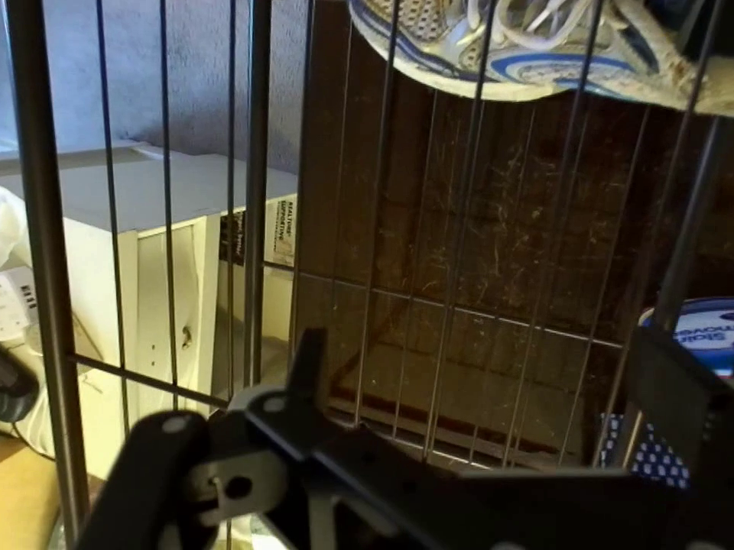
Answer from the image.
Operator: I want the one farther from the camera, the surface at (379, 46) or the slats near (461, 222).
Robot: The slats near (461, 222)
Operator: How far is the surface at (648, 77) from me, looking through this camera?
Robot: Approximately 218 mm
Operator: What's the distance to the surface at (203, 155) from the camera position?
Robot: Approximately 1493 mm
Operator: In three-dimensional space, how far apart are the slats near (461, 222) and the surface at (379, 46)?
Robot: Approximately 222 mm
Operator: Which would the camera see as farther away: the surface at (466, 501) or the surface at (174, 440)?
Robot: The surface at (174, 440)
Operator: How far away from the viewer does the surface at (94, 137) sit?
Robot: Approximately 1624 mm
